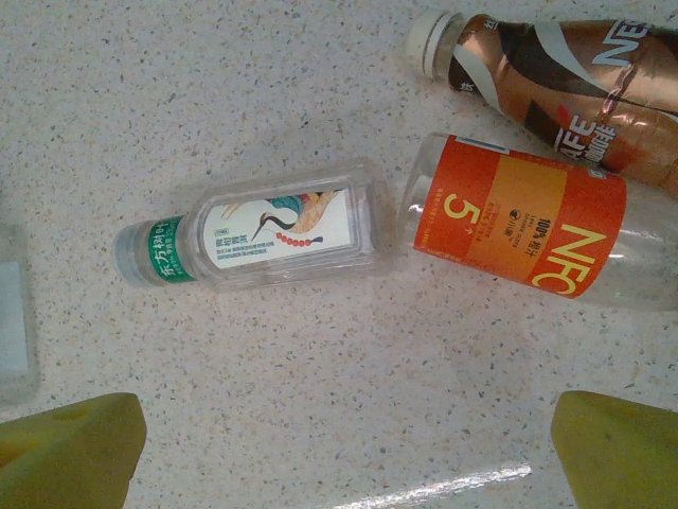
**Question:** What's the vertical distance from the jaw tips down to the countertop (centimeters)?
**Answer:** 15.2 centimetres.

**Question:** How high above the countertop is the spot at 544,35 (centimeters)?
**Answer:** 4.6 centimetres.

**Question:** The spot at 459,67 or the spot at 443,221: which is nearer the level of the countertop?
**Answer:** The spot at 459,67.

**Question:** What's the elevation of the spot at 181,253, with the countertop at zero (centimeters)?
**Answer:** 4.9 centimetres.

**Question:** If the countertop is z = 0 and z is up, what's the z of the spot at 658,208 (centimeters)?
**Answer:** 4.9 centimetres.

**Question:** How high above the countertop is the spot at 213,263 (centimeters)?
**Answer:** 5.8 centimetres.

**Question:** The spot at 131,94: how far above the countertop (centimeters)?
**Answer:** 0.0 centimetres.

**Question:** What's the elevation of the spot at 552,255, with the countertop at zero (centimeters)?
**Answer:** 5.5 centimetres.

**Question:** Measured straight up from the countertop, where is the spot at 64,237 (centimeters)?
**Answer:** 0.0 centimetres.

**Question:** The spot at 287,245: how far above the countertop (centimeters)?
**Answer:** 5.9 centimetres.

